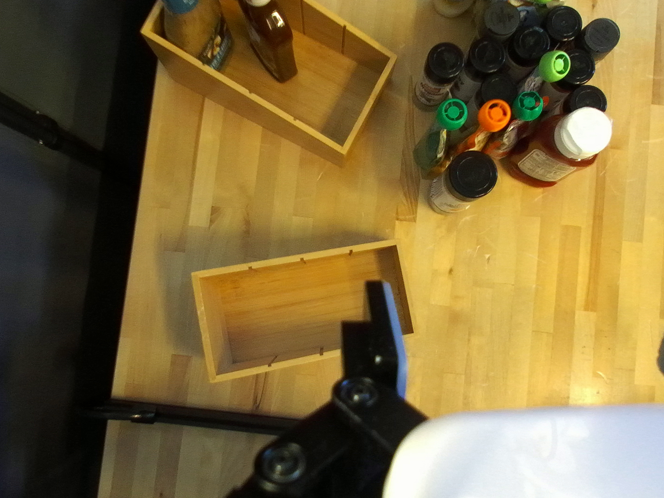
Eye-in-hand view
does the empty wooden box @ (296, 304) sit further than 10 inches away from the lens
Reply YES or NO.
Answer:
YES
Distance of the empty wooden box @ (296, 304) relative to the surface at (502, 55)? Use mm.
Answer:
396
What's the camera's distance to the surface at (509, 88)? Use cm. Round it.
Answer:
60
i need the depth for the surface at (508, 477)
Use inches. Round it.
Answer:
3
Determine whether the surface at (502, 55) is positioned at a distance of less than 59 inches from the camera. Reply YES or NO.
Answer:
YES
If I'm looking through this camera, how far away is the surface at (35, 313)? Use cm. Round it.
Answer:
72
